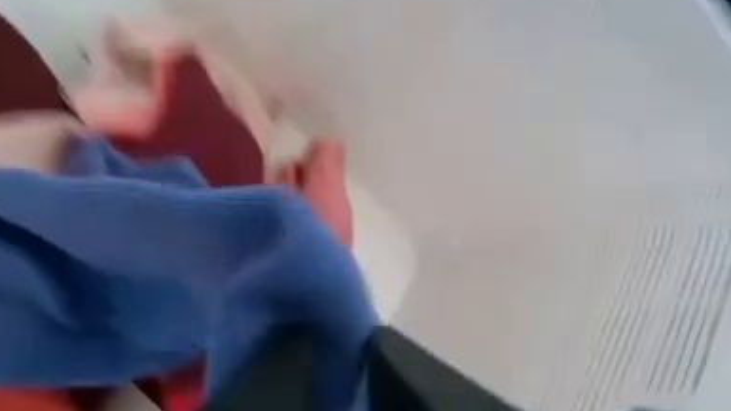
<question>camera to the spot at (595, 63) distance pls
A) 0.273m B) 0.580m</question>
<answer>A</answer>
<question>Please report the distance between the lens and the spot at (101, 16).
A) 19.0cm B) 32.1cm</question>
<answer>B</answer>
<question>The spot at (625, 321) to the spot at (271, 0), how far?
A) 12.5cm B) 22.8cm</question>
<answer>B</answer>
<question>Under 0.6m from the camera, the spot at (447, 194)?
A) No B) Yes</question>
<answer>B</answer>
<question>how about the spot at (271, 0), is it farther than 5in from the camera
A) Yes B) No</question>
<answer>A</answer>
